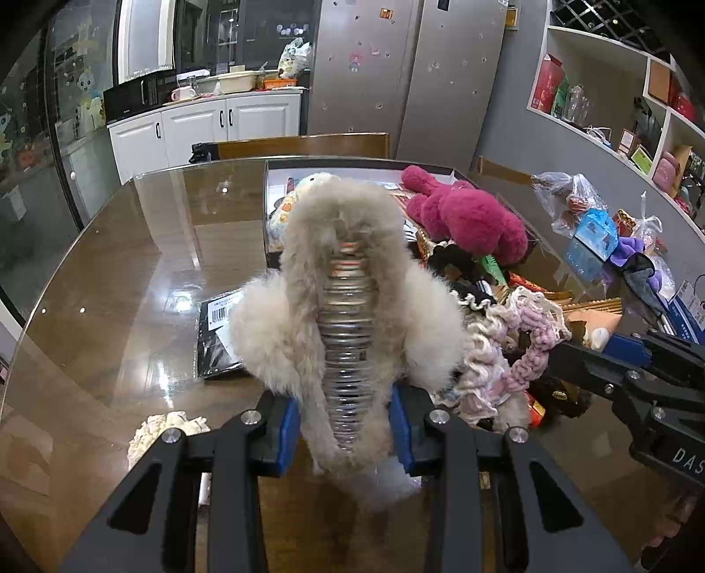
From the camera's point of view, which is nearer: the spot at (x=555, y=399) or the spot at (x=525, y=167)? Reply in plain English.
The closer one is the spot at (x=555, y=399).
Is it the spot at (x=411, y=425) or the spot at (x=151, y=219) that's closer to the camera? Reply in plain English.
The spot at (x=411, y=425).
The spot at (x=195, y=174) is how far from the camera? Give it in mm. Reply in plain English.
400 mm or so.
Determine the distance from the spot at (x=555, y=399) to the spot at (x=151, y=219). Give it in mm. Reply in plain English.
My estimate is 497 mm.
